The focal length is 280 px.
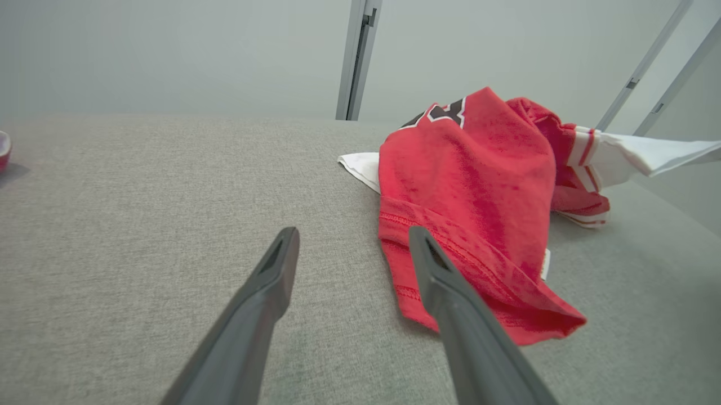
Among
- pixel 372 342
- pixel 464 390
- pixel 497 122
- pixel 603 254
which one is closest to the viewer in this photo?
pixel 464 390

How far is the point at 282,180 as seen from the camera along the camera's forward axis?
24.8cm

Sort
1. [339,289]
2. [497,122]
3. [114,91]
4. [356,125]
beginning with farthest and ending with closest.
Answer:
[114,91] → [356,125] → [497,122] → [339,289]

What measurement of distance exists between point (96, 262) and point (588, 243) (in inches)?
16.70

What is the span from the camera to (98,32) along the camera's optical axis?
1.482 ft

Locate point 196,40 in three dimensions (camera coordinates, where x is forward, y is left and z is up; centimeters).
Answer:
(51.3, 31.6, 33.9)

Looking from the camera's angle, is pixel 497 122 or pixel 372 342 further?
pixel 497 122

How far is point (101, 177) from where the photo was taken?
0.690 feet

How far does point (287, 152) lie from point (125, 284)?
0.607 feet

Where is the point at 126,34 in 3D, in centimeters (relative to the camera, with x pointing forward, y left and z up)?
(46.8, 42.1, 32.6)

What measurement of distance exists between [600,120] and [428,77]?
0.713m

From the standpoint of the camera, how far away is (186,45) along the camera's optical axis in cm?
51.2

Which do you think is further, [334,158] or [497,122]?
[334,158]

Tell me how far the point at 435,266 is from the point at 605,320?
223mm

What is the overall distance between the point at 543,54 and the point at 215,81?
2.838ft

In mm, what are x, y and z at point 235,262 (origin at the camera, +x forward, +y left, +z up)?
(174, 80, -30)

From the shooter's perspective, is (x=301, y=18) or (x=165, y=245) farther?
(x=301, y=18)

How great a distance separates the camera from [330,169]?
281 mm

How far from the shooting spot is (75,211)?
17.9 cm

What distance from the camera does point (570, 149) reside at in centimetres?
22.1

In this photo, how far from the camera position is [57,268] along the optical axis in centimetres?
14.7

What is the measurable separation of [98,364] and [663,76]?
1.347 m

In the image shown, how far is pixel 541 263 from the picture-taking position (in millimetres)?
165
